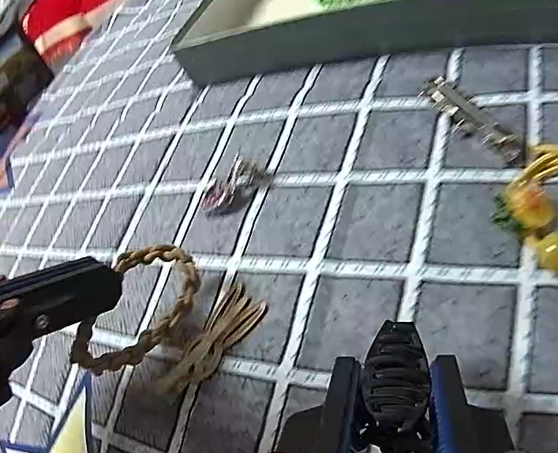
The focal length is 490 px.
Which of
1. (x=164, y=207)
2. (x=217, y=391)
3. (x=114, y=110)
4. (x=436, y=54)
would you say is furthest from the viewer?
(x=114, y=110)

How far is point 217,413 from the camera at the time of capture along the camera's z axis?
0.170 m

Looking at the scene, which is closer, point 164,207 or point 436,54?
point 436,54

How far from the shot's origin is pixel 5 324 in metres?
0.133

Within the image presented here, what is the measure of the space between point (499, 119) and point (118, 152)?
23.7 cm

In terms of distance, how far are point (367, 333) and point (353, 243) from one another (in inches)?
1.49

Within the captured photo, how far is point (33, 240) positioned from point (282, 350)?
22.7cm

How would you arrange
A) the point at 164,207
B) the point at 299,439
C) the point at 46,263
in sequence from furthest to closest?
the point at 46,263 > the point at 164,207 > the point at 299,439

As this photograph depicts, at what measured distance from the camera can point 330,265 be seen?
0.183 meters

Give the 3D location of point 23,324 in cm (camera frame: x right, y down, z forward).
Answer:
(-8.5, 3.0, 14.1)

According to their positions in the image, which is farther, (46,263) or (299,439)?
(46,263)

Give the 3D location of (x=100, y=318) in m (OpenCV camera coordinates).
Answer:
(-0.091, 0.044, 0.231)

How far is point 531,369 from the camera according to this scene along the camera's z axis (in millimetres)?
126

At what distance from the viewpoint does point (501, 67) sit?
20.0cm

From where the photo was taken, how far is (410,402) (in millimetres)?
99

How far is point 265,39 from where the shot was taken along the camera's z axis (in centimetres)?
25.6

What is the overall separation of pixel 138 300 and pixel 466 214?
0.152m

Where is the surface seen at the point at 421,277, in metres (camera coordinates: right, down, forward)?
(0.049, 0.018, 0.162)

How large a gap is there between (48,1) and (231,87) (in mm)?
1625

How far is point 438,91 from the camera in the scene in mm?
205

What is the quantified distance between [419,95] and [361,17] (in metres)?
0.051

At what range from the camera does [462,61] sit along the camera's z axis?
0.701 feet

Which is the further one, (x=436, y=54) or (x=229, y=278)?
(x=436, y=54)
